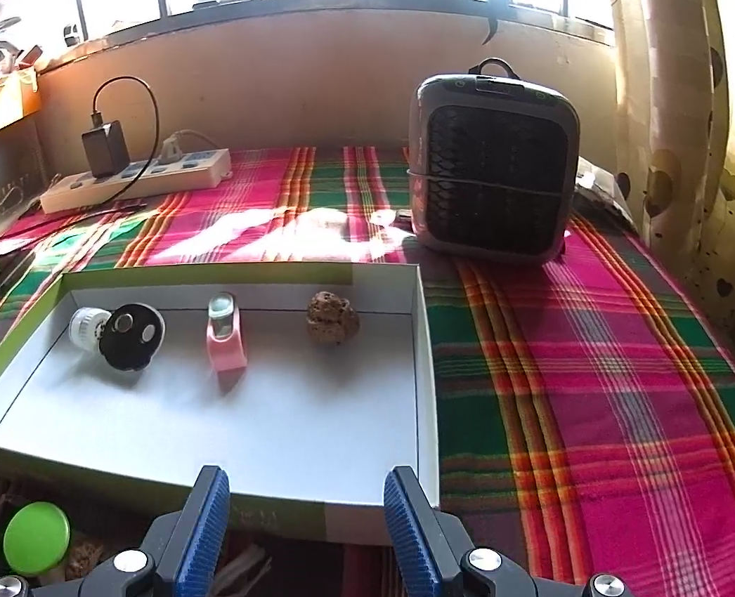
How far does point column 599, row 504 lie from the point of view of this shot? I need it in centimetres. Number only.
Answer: 16
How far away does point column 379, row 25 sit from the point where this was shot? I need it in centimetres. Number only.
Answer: 49
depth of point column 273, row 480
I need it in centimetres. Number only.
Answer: 17
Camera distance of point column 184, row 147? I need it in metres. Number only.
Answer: 0.50
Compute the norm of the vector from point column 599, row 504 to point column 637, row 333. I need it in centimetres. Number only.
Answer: 15
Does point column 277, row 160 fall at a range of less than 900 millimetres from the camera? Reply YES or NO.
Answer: YES
